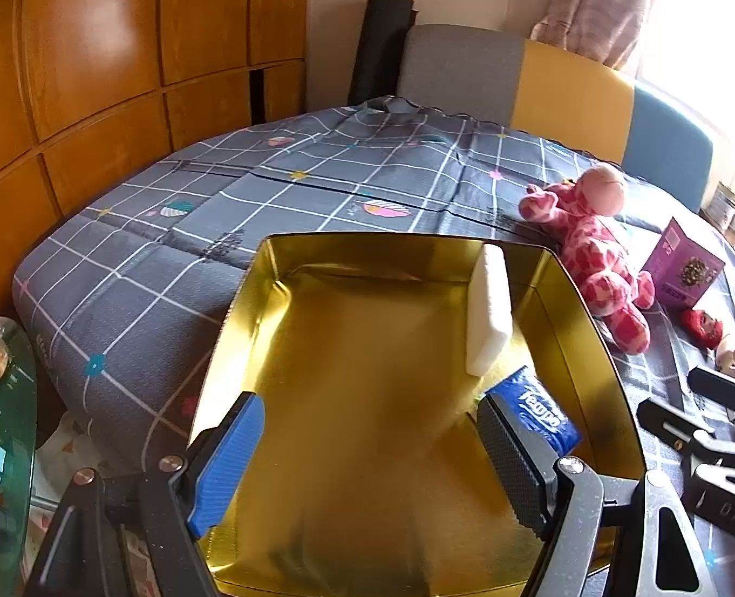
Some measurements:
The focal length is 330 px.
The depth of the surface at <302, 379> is 24.0 cm.
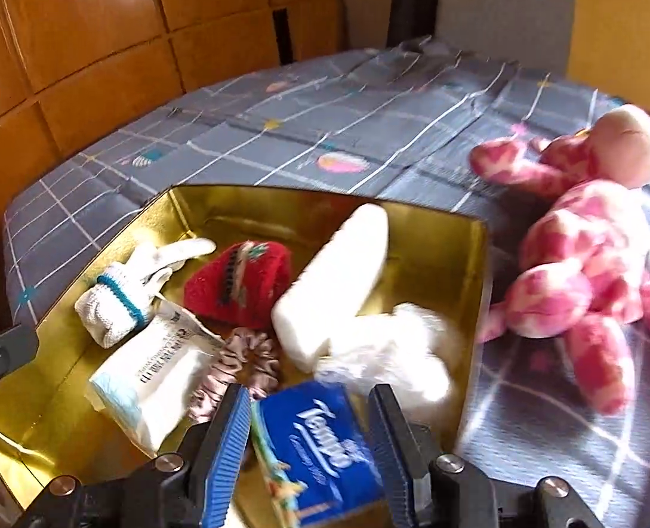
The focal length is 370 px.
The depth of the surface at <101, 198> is 43.6 cm.
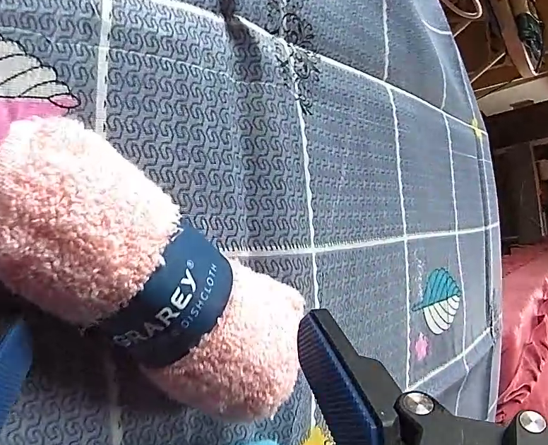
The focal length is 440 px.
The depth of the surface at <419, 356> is 29.2 cm.
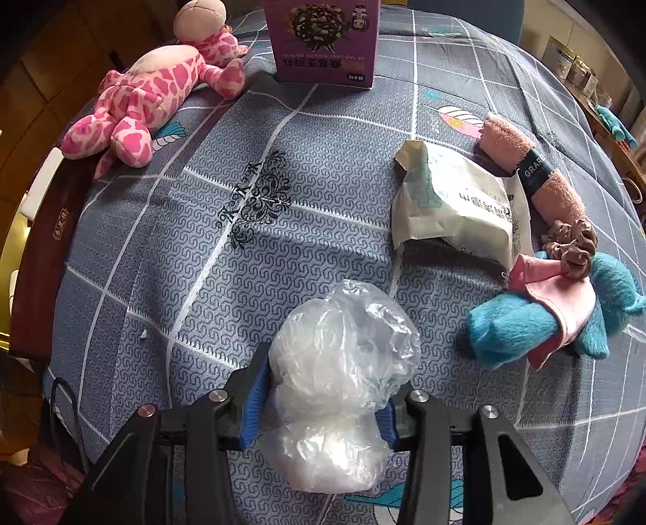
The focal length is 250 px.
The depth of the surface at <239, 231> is 14.2 cm.
